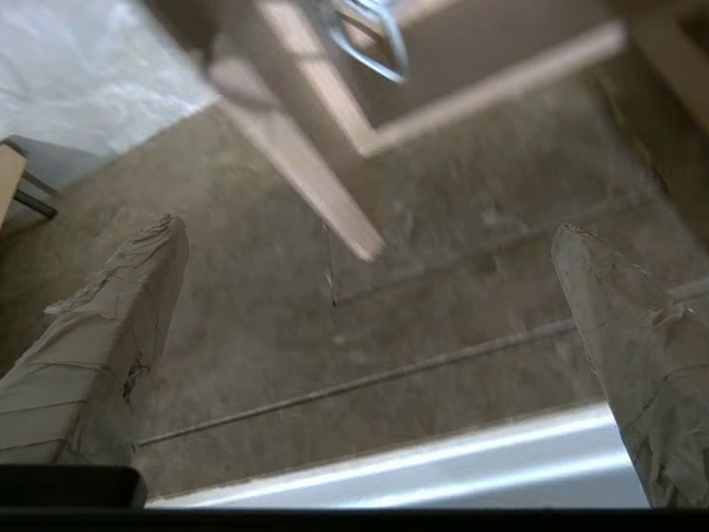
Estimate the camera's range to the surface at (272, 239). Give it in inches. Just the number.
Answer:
21.7
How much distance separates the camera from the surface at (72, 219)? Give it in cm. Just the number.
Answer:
78.2
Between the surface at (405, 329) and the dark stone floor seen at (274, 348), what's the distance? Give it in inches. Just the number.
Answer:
5.4
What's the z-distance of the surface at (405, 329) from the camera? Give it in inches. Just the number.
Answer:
16.8
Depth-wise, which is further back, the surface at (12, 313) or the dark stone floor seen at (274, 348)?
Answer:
surface at (12, 313)
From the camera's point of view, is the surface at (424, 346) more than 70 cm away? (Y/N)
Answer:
N
